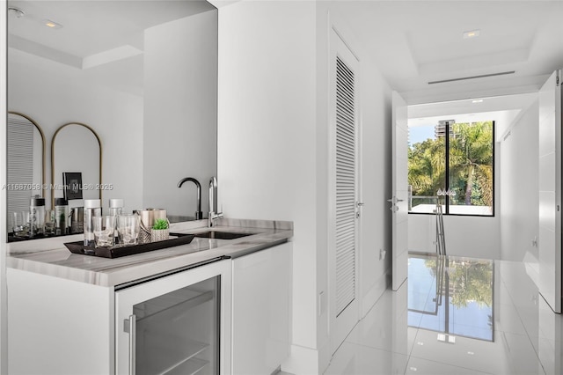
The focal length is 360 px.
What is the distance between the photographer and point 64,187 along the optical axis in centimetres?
157

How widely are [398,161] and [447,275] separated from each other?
1.87 meters

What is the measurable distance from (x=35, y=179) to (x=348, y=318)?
228cm

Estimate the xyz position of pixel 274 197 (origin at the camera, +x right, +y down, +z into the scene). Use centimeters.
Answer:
(-5, 6, 225)

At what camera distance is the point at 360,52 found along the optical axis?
3174 mm

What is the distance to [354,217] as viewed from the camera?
9.96 ft

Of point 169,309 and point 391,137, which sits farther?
point 391,137

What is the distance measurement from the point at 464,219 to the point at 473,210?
16.5 inches

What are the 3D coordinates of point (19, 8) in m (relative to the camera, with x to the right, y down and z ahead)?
(-1.05, -0.72, 1.44)

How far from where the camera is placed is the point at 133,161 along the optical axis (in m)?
1.88

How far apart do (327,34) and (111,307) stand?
2.02 metres

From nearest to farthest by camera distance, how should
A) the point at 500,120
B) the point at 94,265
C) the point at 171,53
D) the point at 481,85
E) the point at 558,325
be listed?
the point at 94,265, the point at 171,53, the point at 558,325, the point at 481,85, the point at 500,120

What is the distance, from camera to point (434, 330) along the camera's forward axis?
2.87 meters

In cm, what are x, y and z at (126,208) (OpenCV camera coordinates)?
(-80, 11, 184)

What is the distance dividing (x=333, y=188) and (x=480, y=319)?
6.24ft

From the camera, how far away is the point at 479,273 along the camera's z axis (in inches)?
194

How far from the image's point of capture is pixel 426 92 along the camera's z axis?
4.60 m

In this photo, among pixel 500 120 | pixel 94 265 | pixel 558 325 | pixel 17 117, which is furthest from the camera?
pixel 500 120

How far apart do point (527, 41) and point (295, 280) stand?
3.15 metres

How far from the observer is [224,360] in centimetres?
161

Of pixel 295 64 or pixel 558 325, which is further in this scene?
pixel 558 325

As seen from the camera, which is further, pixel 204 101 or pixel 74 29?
pixel 204 101

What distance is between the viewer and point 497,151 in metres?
7.45
